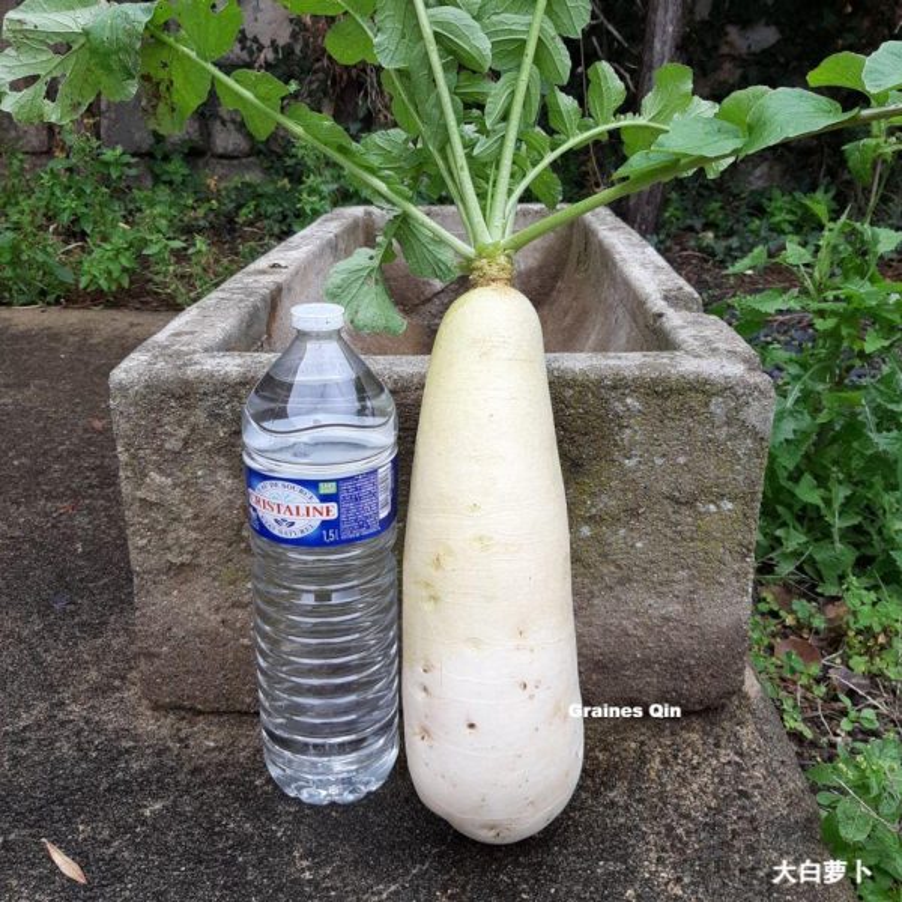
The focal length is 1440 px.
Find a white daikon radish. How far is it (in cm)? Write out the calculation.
Pixel: (489, 584)
Edges: (484, 290), (493, 841)
Apparent size = √((493 − 484)² + (841 − 290)²) = 551 px
Physical size ≈ 32.4 cm
Distance = focal length × physical size / apparent size = 1440 × 32.4 / 551 = 84.7 cm
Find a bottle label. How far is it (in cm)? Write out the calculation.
Pixel: (323, 507)
Edges: (248, 511), (397, 501)
Apparent size = √((397 − 248)² + (511 − 501)²) = 149 px
Physical size ≈ 9.0 cm
Distance = focal length × physical size / apparent size = 1440 × 9.0 / 149 = 87.0 cm
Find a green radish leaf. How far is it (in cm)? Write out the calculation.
Pixel: (790, 118)
Edges: (749, 128), (856, 110)
Apparent size = √((856 − 749)² + (128 − 110)²) = 109 px
Physical size ≈ 6.2 cm
Distance = focal length × physical size / apparent size = 1440 × 6.2 / 109 = 81.9 cm
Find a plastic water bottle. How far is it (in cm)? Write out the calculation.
Pixel: (325, 566)
Edges: (316, 304), (334, 800)
Apparent size = √((334 − 316)² + (800 − 304)²) = 496 px
Physical size ≈ 33.2 cm
Distance = focal length × physical size / apparent size = 1440 × 33.2 / 496 = 96.4 cm
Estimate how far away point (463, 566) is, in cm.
84.1
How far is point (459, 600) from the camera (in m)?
0.842
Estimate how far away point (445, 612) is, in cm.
84.7
